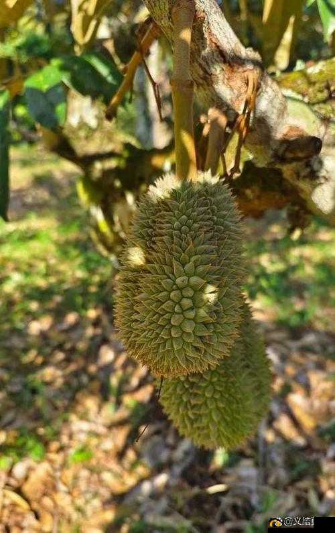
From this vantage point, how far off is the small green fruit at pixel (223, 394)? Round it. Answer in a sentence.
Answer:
From the look of it, the small green fruit at pixel (223, 394) is 79 centimetres from the camera.
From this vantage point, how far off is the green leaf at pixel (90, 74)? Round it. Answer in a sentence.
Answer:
From the look of it, the green leaf at pixel (90, 74) is 84 centimetres from the camera.
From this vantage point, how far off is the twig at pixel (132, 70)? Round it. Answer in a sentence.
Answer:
From the look of it, the twig at pixel (132, 70) is 74 centimetres from the camera.
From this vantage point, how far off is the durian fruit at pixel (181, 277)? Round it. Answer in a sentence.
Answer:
From the look of it, the durian fruit at pixel (181, 277) is 66 centimetres from the camera.
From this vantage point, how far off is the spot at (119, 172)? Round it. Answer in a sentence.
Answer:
From the look of it, the spot at (119, 172) is 107 centimetres from the camera.
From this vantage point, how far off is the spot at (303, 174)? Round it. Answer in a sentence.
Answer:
From the look of it, the spot at (303, 174) is 78 centimetres from the camera.
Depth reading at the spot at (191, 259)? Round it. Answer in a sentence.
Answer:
Relative to the camera, the spot at (191, 259) sits at a depth of 66 centimetres.
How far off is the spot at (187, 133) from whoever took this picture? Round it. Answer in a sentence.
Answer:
The camera sees the spot at (187, 133) at a depth of 65 centimetres.
